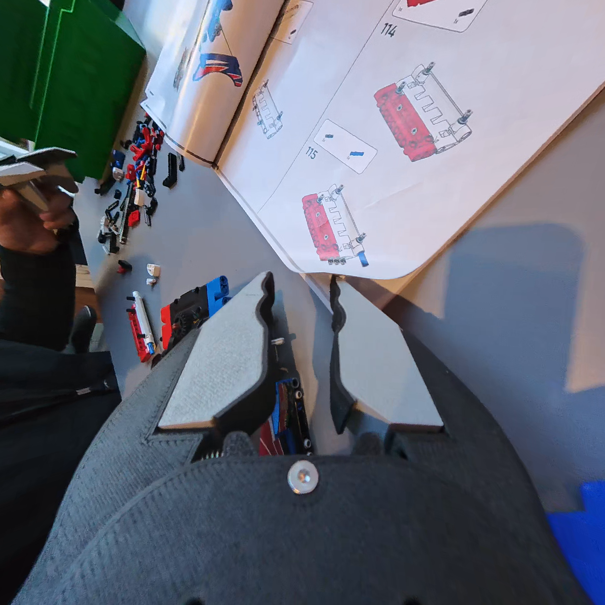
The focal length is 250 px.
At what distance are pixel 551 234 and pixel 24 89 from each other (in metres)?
0.939

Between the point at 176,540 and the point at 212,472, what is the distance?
0.034ft

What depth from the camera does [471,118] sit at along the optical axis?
13.0 cm

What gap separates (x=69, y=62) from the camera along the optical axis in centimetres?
39.6

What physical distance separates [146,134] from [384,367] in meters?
0.471

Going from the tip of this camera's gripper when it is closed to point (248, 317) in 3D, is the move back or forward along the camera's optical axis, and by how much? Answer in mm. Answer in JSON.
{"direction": "back", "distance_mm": 52}

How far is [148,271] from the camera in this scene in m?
0.348

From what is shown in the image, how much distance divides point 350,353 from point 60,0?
0.822 meters

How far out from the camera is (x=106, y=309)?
0.464 m

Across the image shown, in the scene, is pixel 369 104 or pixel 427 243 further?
pixel 369 104

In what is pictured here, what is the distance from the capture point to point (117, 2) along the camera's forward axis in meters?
0.540

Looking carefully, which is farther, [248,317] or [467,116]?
[467,116]

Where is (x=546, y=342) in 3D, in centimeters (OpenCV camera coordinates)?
(10.5, 1.7, 10.9)

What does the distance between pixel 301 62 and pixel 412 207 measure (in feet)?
0.532

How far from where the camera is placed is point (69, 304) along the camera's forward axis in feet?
1.664

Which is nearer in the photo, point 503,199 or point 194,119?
point 503,199

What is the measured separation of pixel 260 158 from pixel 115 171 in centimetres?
38.1

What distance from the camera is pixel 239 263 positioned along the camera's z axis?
242 mm

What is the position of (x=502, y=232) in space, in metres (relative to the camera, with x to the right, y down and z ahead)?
(0.095, -0.033, 0.121)

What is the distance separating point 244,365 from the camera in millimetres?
79

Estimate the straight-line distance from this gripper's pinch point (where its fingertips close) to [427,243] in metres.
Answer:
0.073

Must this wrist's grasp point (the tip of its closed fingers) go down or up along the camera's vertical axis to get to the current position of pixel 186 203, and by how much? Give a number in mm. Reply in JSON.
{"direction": "up", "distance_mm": 108}

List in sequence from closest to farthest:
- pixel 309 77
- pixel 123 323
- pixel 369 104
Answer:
pixel 369 104 → pixel 309 77 → pixel 123 323

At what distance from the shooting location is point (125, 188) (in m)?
0.448

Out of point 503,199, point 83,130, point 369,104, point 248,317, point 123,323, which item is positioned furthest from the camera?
point 83,130

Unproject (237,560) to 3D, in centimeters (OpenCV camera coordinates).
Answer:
(-1.0, 4.0, 4.0)

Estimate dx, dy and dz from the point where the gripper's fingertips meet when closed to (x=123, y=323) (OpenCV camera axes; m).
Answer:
(-0.290, 0.048, 0.258)
